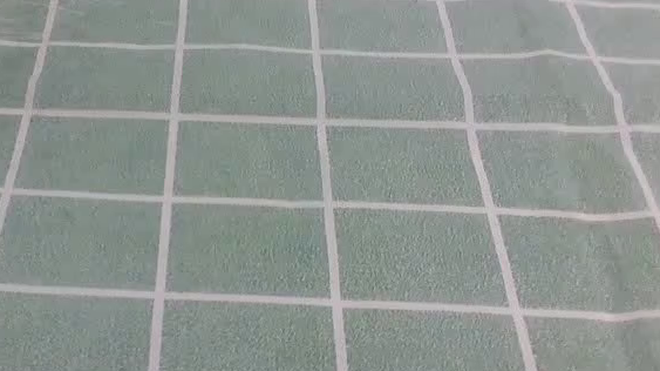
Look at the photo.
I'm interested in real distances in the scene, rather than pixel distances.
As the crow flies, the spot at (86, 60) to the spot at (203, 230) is 94 mm.
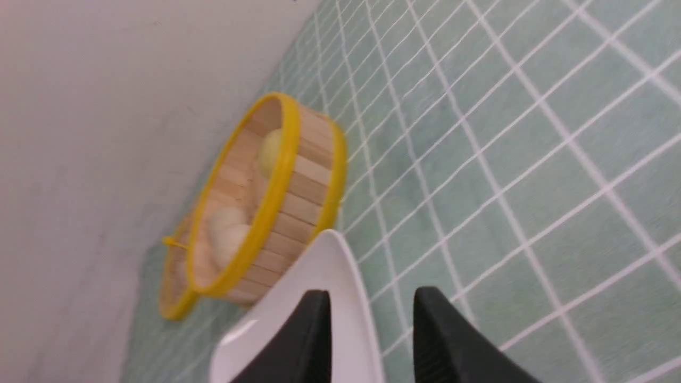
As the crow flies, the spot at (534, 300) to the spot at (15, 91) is 876 mm.
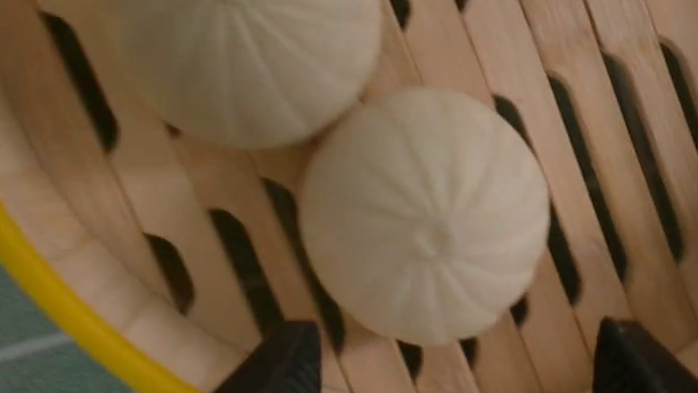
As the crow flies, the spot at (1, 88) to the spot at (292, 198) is 62 mm.
